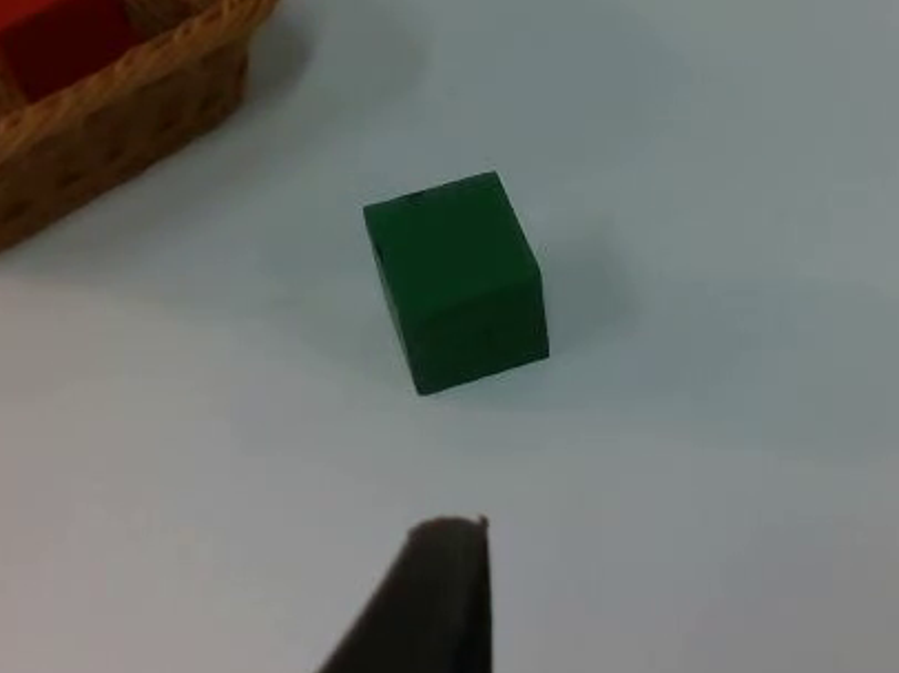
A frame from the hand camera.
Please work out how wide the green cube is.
About 4.9 cm.
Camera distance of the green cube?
About 43.7 cm.
